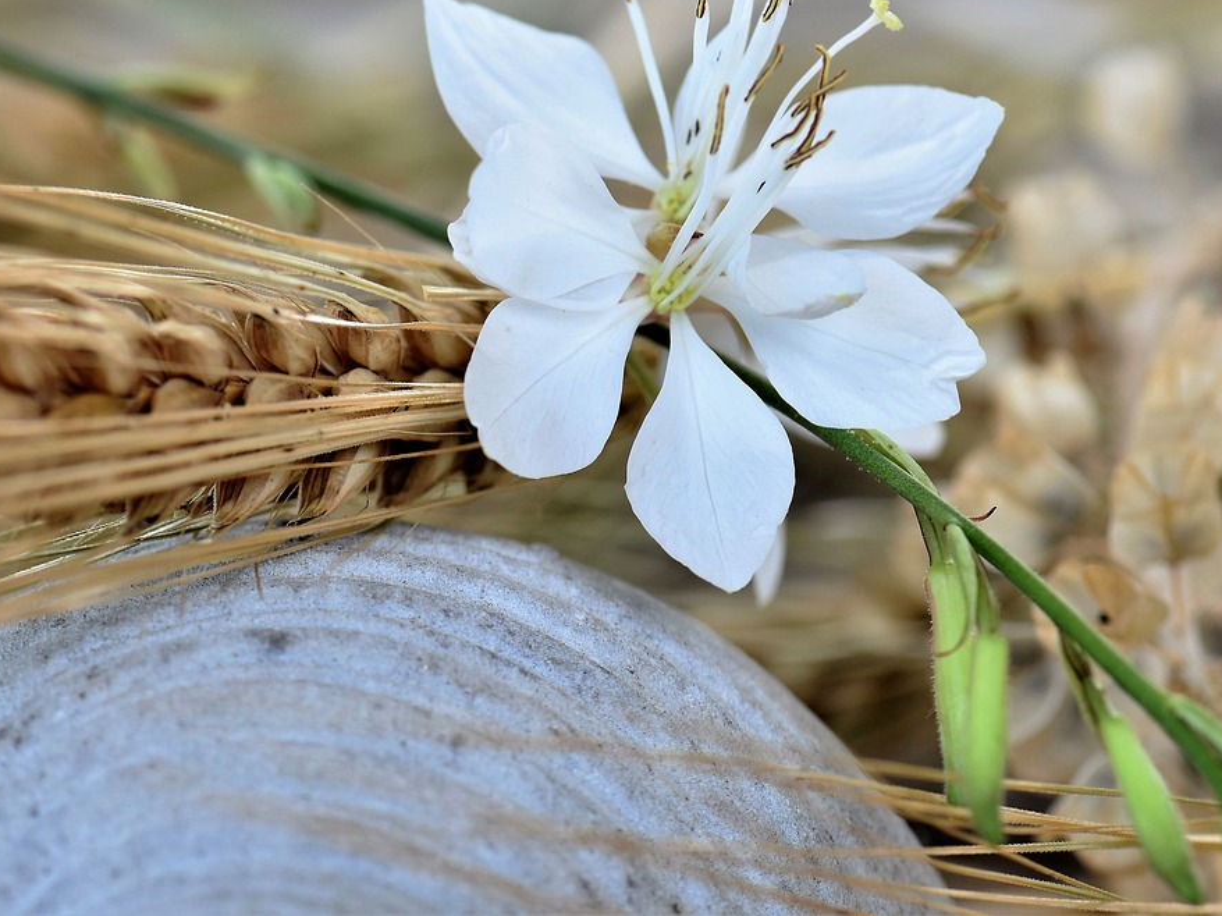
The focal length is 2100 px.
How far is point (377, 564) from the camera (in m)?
0.116
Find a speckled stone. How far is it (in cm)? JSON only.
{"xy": [318, 759], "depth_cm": 10.4}
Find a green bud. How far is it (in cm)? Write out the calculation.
Position in the image: (1137, 783)
Opposite edges: (1066, 641), (1196, 902)
Apparent size = sqrt((1196 - 1066)^2 + (902 - 641)^2) = 292 px
True size ≈ 1.4 cm
Distance = focal length * true size / apparent size = 2100 * 1.4 / 292 = 10.1 cm
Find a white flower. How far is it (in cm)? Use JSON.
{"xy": [703, 255], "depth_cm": 11.5}
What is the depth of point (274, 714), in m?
0.106
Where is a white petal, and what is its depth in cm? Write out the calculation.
Position in the image: (709, 465)
Opposite edges: (684, 312), (729, 586)
Apparent size = sqrt((729 - 684)^2 + (586 - 312)^2) = 278 px
True size ≈ 1.5 cm
Distance = focal length * true size / apparent size = 2100 * 1.5 / 278 = 11.3 cm
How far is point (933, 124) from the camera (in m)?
0.118
